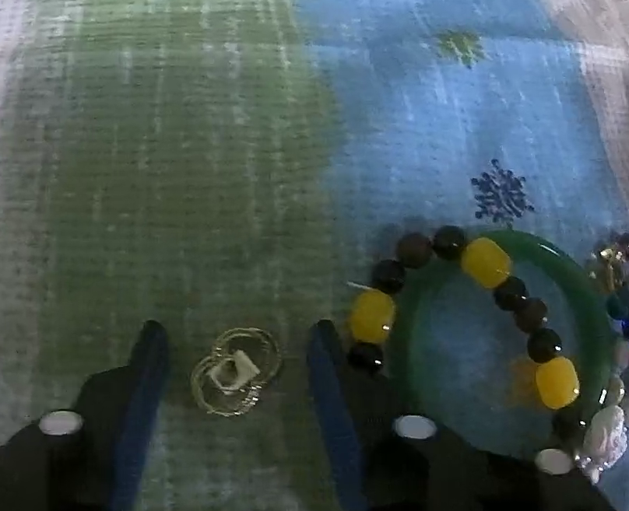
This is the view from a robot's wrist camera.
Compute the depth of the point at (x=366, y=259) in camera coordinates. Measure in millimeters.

134 millimeters.

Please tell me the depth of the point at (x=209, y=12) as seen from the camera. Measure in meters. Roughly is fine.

0.15 meters.

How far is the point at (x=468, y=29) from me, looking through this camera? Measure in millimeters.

168 millimeters.

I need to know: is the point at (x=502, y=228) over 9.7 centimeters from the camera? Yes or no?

Yes.

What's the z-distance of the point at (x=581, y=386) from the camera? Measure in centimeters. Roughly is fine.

13 centimeters.

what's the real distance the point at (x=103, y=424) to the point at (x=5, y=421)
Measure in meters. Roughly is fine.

0.04 meters.

